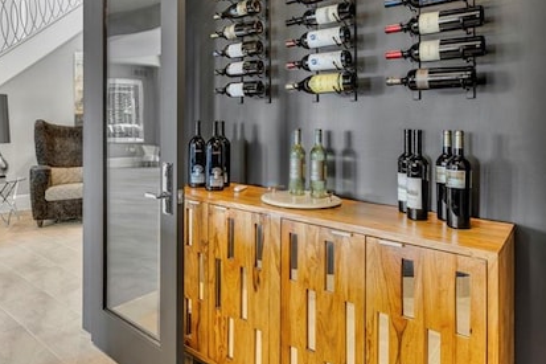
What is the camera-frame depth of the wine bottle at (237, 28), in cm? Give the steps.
Edges: (210, 35), (264, 25)
Real size parallel to the image plane ~ 33.6 cm
Size in the image = sqrt((264 - 210)**2 + (35 - 25)**2) = 55 px
Focal length ~ 410 px
Depth = focal length * real size / size in the image = 410 * 33.6 / 55 = 250.5 cm
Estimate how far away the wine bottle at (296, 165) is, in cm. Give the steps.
Edges: (298, 128), (296, 194)
Real size parallel to the image plane ~ 33.7 cm
Size in the image = sqrt((298 - 296)**2 + (194 - 128)**2) = 66 px
Depth = focal length * real size / size in the image = 410 * 33.7 / 66 = 209.3 cm
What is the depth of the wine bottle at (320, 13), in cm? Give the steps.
Edges: (285, 23), (355, 9)
Real size parallel to the image plane ~ 35.8 cm
Size in the image = sqrt((355 - 285)**2 + (23 - 9)**2) = 71 px
Depth = focal length * real size / size in the image = 410 * 35.8 / 71 = 206.7 cm
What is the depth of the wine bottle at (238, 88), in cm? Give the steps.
Edges: (215, 91), (267, 87)
Real size parallel to the image plane ~ 31.4 cm
Size in the image = sqrt((267 - 215)**2 + (91 - 87)**2) = 52 px
Depth = focal length * real size / size in the image = 410 * 31.4 / 52 = 247.6 cm
